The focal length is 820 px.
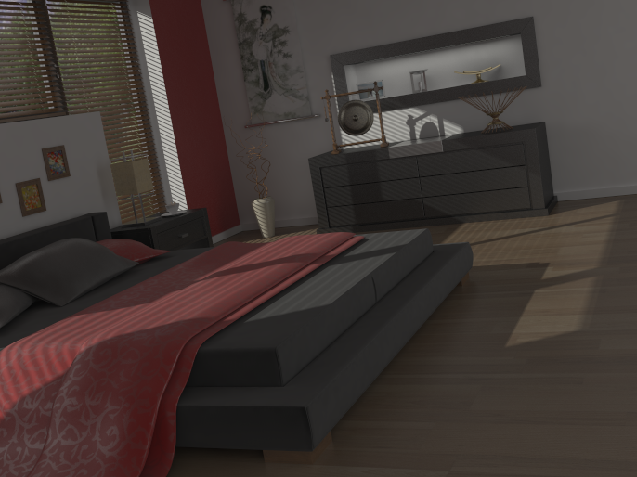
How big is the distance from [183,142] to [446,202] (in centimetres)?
215

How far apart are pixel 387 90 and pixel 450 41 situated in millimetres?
746

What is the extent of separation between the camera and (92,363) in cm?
275

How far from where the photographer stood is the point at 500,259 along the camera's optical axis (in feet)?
15.2

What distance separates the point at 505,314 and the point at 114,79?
373cm

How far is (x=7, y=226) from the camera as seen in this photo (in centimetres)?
463

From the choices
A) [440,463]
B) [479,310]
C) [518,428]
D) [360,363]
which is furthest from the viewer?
[479,310]

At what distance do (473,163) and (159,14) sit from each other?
2.70 meters

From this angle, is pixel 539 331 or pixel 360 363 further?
pixel 539 331

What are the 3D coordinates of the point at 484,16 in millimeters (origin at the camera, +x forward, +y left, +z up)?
(6141, -1230, 1653)

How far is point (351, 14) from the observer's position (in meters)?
6.52

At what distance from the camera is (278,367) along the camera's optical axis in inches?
101

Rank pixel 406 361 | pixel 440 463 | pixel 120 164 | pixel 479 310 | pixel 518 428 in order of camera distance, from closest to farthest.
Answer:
pixel 440 463 → pixel 518 428 → pixel 406 361 → pixel 479 310 → pixel 120 164

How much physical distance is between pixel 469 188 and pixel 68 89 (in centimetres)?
292

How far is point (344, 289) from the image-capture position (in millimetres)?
3198

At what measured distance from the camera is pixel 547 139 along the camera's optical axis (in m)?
6.16

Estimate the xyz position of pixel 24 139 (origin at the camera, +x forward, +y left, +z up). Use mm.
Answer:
(4806, 1740, 585)

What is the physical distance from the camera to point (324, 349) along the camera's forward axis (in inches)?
114

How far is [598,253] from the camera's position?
4.42 meters

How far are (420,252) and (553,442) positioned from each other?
1.76 metres

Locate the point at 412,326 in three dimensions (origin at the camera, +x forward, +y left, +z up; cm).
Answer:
(332, -38, -35)

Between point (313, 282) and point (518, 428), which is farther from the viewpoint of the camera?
point (313, 282)

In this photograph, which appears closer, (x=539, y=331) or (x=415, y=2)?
(x=539, y=331)
